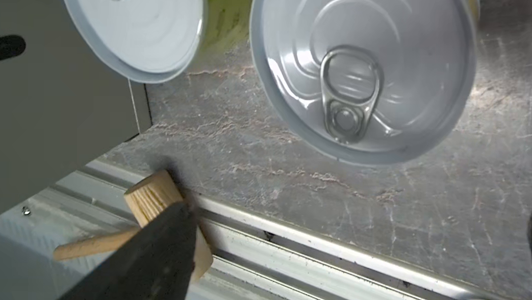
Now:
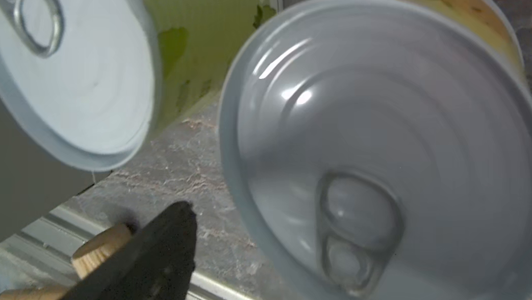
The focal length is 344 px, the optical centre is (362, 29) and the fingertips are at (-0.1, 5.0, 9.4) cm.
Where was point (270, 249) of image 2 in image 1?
[293, 125]
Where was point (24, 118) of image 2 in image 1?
[99, 51]
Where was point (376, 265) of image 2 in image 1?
[364, 115]
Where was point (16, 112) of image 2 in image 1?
[93, 46]
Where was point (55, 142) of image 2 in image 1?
[123, 67]
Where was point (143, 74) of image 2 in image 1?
[193, 1]
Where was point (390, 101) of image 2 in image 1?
out of view
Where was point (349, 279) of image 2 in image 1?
[347, 133]
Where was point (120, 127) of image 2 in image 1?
[175, 47]
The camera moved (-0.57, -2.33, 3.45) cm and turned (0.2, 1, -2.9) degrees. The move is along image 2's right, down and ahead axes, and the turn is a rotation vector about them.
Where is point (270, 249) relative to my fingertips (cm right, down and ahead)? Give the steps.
Match in image 1: (293, 125)
Lens distortion: small
Without the rotation = (293, 125) rotated by (-0.2, -1, 2.9) degrees = (282, 123)
Parallax in y = 123 - 249 = -126 px
Pixels from centre = 123 - 29 = 94 px
Depth = (focal length · move down - pixels from centre · move ahead) / parallax = (344 · (-2.33) - 94 · 3.45) / (-126) = (-801.52 - 324.3) / (-126) = -1125.82 / (-126) = 8.9 cm
Right of the camera ≈ -2.4 cm
Down from the camera ≈ 5.4 cm
From the fingertips = (right, down, depth) - fingertips = (-2.4, 5.4, 8.9) - (-0.1, 5.0, 9.4) = (-2.3, 0.4, -0.5) cm
Between the fingers? maybe
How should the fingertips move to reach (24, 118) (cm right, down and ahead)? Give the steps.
Match in image 1: (99, 51)
Lens distortion: small
Without the rotation = (99, 51) rotated by (-0.2, -1, 2.9) degrees = (88, 39)
Parallax in y = 39 - 118 = -79 px
Pixels from centre = 39 - 29 = 10 px
Depth = (focal length · move down - pixels from centre · move ahead) / parallax = (344 · (-2.33) - 10 · 3.45) / (-79) = (-801.52 - 34.5) / (-79) = -836.02 / (-79) = 10.6 cm
Right of the camera ≈ -10.5 cm
Down from the camera ≈ 2.6 cm
From the fingertips = (right, down, depth) - fingertips = (-10.5, 2.6, 10.6) - (-0.1, 5.0, 9.4) = (-10.4, -2.4, 1.2) cm
Between the fingers? no
